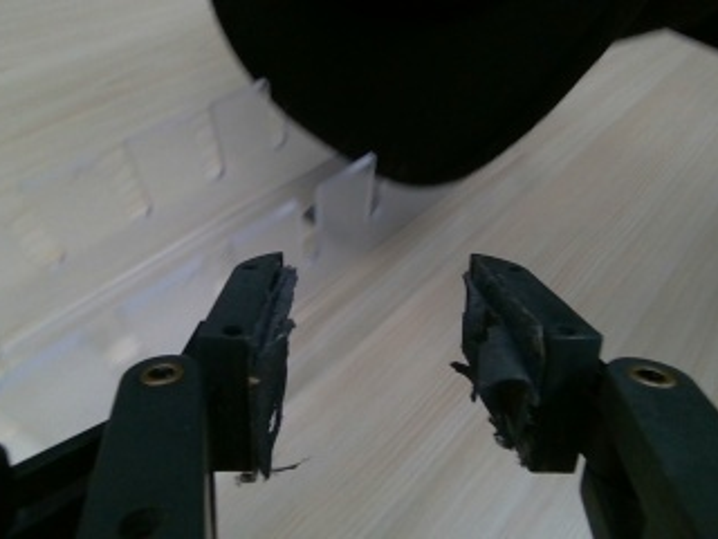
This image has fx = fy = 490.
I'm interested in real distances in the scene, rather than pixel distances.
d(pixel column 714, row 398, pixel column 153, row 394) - 254 mm
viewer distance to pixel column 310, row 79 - 203 mm
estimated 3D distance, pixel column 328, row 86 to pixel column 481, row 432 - 157 mm
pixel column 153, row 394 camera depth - 65 mm
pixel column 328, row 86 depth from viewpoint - 201 mm
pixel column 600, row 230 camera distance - 287 mm
